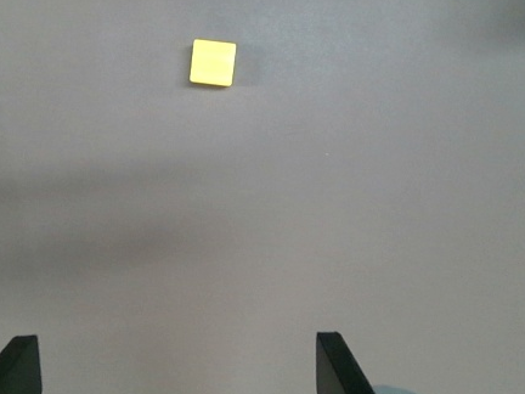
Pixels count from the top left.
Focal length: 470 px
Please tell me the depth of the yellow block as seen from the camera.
About 21.7 in.
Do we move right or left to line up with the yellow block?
Right.
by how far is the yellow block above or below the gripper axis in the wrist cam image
Up by 5.4 in.
